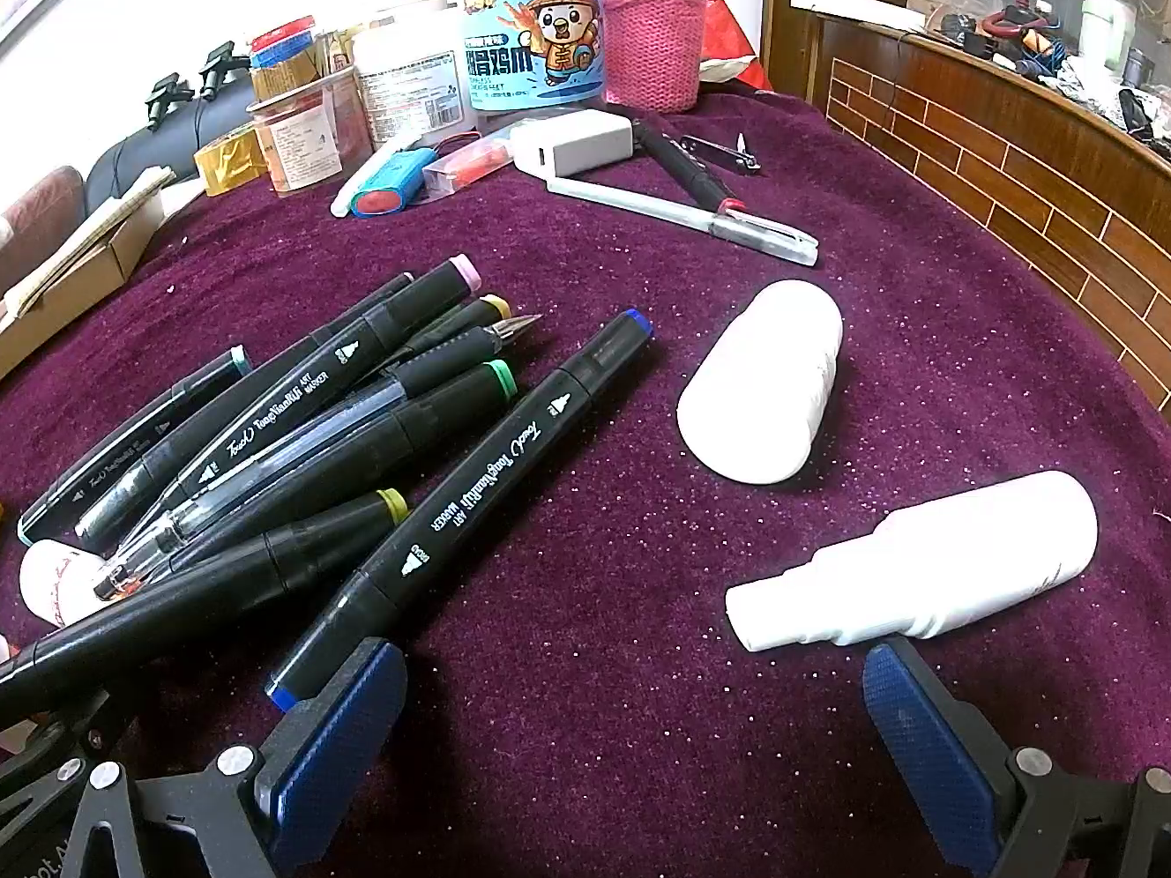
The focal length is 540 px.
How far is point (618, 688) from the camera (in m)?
0.109
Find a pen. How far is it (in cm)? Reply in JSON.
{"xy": [413, 557], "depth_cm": 11.4}
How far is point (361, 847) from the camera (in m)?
0.085
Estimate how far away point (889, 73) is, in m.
0.706
